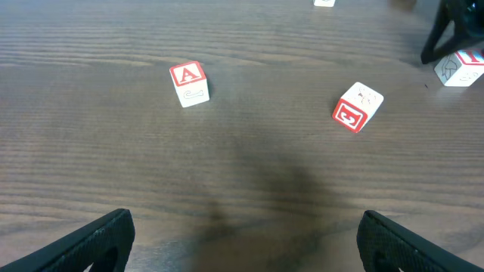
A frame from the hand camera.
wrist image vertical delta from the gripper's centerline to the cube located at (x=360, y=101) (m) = up: 0.003
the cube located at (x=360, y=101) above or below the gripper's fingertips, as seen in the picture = above
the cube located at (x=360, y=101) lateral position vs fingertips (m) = right: 0.106
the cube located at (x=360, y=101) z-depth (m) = 0.221
